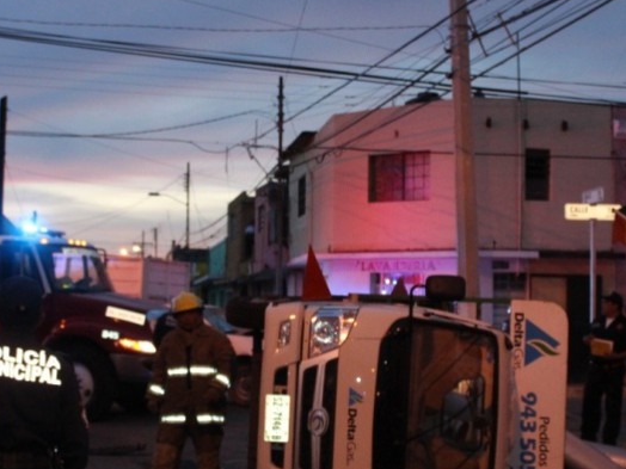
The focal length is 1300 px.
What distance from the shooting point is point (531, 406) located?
10778 millimetres

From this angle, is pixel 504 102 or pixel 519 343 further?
pixel 504 102

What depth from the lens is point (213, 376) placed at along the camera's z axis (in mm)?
10982

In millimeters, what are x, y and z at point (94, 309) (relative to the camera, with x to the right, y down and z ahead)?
(-3196, 1104, 19129)

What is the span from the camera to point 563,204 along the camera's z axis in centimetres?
3488

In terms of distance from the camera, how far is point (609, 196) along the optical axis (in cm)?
3466

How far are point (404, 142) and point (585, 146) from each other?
16.0ft

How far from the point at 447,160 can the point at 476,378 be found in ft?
84.1

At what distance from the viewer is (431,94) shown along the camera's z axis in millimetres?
34570

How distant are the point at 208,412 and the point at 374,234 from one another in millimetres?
25339

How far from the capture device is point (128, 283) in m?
33.1

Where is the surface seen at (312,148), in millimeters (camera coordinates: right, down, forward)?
(-17, -2585, 39288)

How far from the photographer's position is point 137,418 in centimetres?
2035

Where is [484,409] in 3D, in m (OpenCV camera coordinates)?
(1.27, 1.30, 9.59)

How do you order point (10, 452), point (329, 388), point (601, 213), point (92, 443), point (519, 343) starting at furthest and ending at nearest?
1. point (601, 213)
2. point (92, 443)
3. point (519, 343)
4. point (329, 388)
5. point (10, 452)

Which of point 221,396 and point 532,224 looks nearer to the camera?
point 221,396

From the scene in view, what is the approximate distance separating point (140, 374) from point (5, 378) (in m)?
13.7

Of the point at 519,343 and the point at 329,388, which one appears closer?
the point at 329,388

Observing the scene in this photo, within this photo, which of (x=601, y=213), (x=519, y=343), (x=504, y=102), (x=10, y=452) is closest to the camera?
(x=10, y=452)

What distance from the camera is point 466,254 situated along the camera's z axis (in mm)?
17718

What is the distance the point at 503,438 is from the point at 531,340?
1.49 m

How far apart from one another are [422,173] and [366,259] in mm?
2924

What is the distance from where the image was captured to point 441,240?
3486cm
